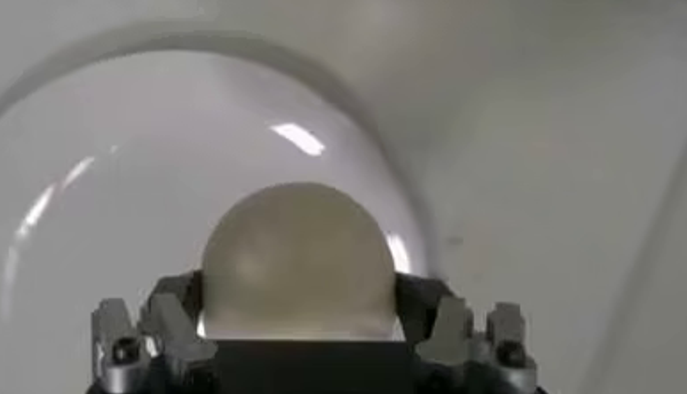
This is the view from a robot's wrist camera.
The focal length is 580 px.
Question: Pick the farther one: the surface at (x=196, y=38) or the surface at (x=533, y=316).
Answer: The surface at (x=533, y=316).

Question: Between the surface at (x=29, y=275) and the surface at (x=686, y=80), which is further from where the shot was taken?
Answer: The surface at (x=686, y=80).

Question: Estimate the distance from the camera to the plate at (x=36, y=299).
Answer: 34.1 centimeters.

Question: In three-dimensional space, how far apart are the surface at (x=686, y=80) and the plate at (x=36, y=299)?
Answer: 50.5 centimeters.

